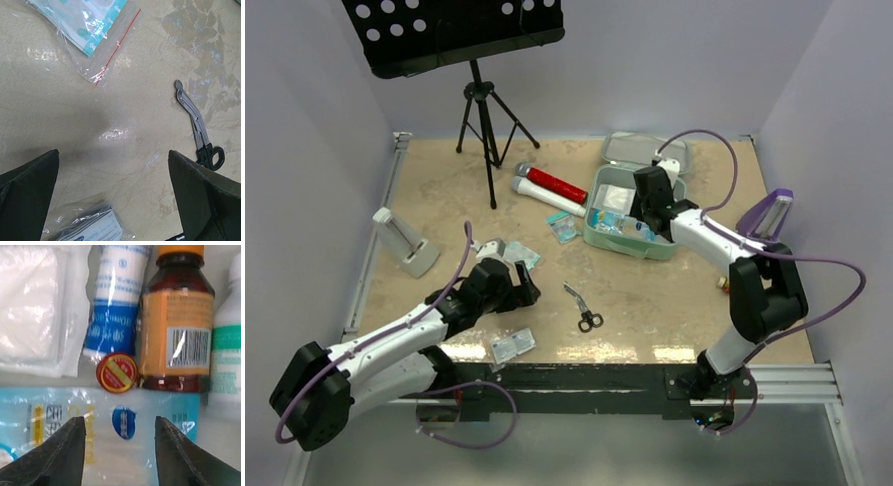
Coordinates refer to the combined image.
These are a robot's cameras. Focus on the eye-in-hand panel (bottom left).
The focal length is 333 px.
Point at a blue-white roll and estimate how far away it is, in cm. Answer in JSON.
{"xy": [120, 283], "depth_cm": 20.4}
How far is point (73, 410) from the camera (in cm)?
21.7
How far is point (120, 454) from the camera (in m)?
0.21
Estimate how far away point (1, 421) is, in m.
0.22
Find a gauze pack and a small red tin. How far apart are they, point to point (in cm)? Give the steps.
Gauze pack: at (10, 300), depth ≈ 22.2 cm
Small red tin: at (116, 373), depth ≈ 20.3 cm
Difference in the image plane ≈ 8.7 cm
Depth difference = 22.2 − 20.3 = 1.9 cm
Total distance = √(difference in the image plane² + depth difference²) = √(8.7² + 1.9²) = 8.9 cm
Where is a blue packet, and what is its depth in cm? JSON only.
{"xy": [6, 426], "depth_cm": 22.1}
